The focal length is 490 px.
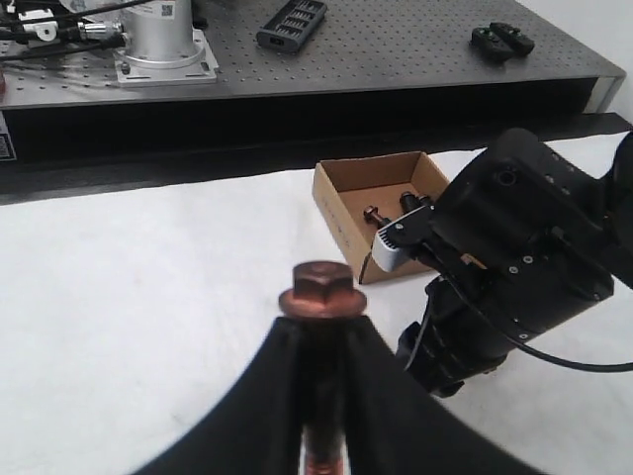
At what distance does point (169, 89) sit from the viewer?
0.62 meters

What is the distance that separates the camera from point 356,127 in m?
0.73

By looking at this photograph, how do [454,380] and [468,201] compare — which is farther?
[454,380]

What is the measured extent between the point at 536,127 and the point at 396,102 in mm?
253

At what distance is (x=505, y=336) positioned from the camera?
28.6cm

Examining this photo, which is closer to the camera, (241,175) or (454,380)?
(454,380)

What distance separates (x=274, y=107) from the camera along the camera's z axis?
25.86 inches

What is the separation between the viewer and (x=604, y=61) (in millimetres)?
869

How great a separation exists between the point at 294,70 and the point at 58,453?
21.20 inches

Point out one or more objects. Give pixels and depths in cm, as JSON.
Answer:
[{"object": "worktop", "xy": [149, 297], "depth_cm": 46.4}, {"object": "cardboard box", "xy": [340, 223], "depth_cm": 53.2}, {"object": "bolt", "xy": [321, 295], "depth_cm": 10.8}]

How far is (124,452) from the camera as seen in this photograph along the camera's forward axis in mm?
363

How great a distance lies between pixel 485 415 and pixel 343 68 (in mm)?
509

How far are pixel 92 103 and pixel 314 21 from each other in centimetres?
40.4

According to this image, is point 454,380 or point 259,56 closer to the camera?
point 454,380

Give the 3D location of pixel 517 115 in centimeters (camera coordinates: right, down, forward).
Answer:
(33.5, -16.9, 82.2)

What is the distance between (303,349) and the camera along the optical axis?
103 millimetres

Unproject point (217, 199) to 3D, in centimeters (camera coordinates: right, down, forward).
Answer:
(-11.8, -2.0, 57.5)

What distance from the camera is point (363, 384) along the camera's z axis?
0.09 m
